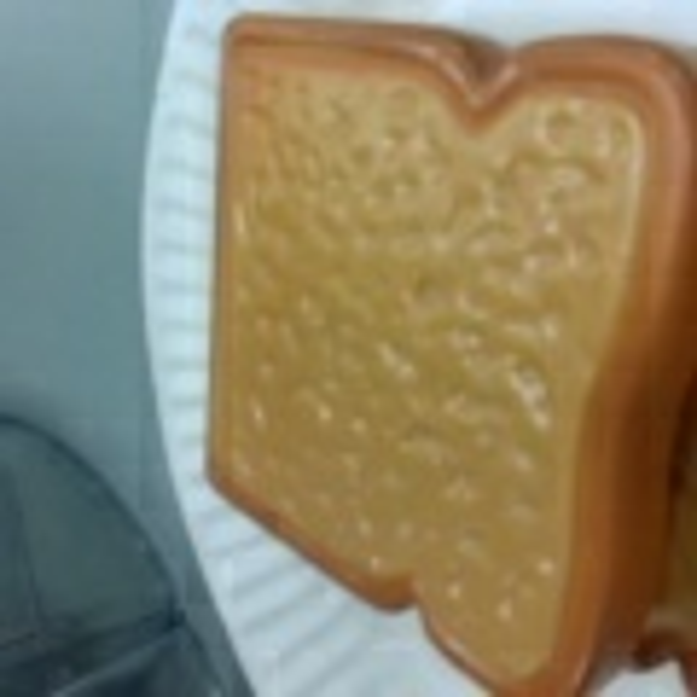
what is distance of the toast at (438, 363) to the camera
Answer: 12 cm
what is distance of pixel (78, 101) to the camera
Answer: 24 cm
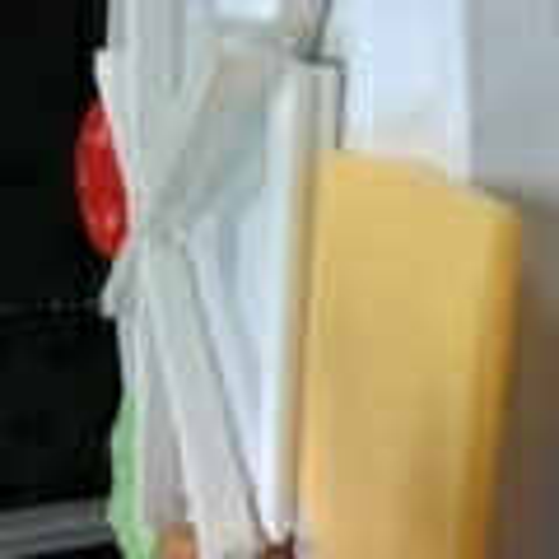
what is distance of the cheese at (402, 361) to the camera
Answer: 7 cm
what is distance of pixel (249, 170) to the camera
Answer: 14 cm
